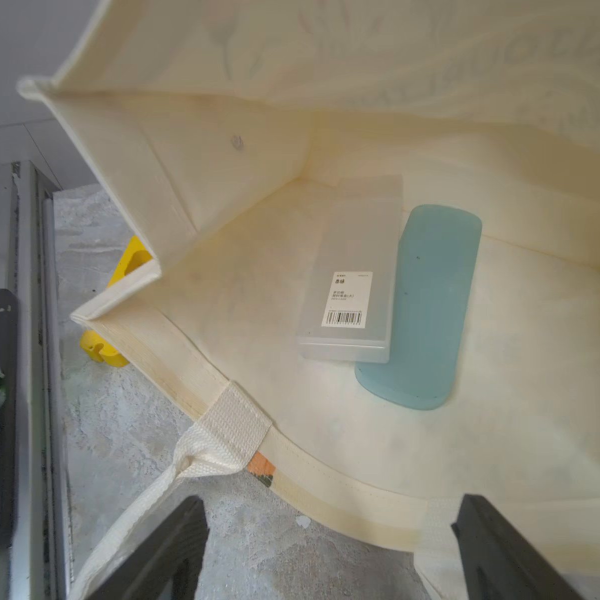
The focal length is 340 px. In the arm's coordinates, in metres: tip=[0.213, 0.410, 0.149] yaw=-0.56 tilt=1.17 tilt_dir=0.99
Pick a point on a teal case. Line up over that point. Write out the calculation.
Teal case: pixel (427, 311)
Going straight down, the gripper lands at: (322, 568)
Offset right in the image ≈ 0.080 m
Offset up in the image ≈ 0.157 m
Image right, in the arm's axes = (cos(yaw), sin(yaw)) = (cos(-0.56), sin(-0.56)) = (0.847, -0.531)
Image up, in the arm's axes = (-sin(yaw), cos(yaw)) = (0.531, 0.847)
Move = offset right * image right + offset up * image up = 0.080 * (0.847, -0.531) + 0.157 * (0.531, 0.847) = (0.151, 0.090) m
New position = tip + move = (0.213, 0.410) + (0.151, 0.090) = (0.364, 0.500) m
Length of the move = sqrt(0.151^2 + 0.090^2) = 0.176 m
Already lined up (within 0.02 m)? 0.176 >= 0.02, so no
